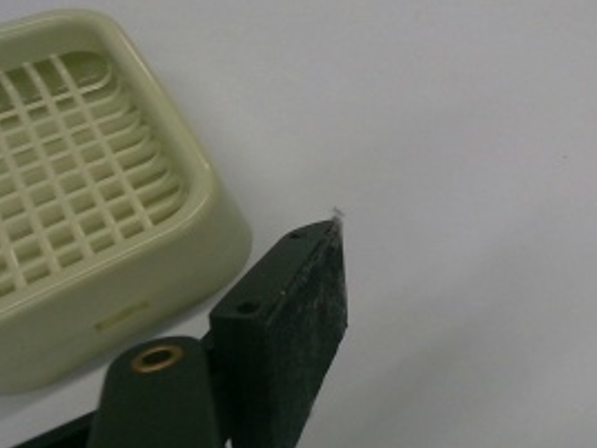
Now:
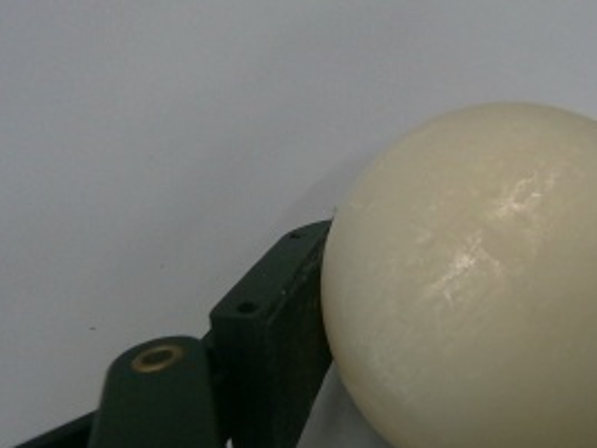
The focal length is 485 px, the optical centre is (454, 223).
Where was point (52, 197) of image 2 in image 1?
[531, 98]
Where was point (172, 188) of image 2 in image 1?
[592, 109]
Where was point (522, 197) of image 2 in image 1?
out of view
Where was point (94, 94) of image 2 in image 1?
[544, 61]
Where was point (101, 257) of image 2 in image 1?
[560, 128]
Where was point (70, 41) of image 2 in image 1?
[526, 35]
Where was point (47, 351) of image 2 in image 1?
[541, 159]
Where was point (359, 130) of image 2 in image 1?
out of view
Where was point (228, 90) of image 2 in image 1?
out of view
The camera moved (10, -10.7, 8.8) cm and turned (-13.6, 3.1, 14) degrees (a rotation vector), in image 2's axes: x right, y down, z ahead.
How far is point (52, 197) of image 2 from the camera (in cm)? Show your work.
Match in image 1: (531, 98)
Lens distortion: small
Without the rotation = (531, 98) rotated by (13.6, -3.1, -14) degrees = (460, -47)
Shift in x = 460 - 52 = 408 px
Pixels from centre = 460 - 454 = 6 px
Depth = (focal length * move right - pixels from centre * move ahead) / shift = (485 * 10 - 6 * 8.8) / 408 = (4850 - 52.8) / 408 = 4797.2 / 408 = 11.8 cm
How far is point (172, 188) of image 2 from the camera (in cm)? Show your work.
Match in image 1: (592, 109)
Lens distortion: small
Without the rotation = (592, 109) rotated by (13.6, -3.1, -14) degrees = (527, -49)
Shift in x = 527 - 172 = 355 px
Pixels from centre = 527 - 454 = 73 px
Depth = (focal length * move right - pixels from centre * move ahead) / shift = (485 * 10 - 73 * 8.8) / 355 = (4850 - 642.4) / 355 = 4207.6 / 355 = 11.9 cm
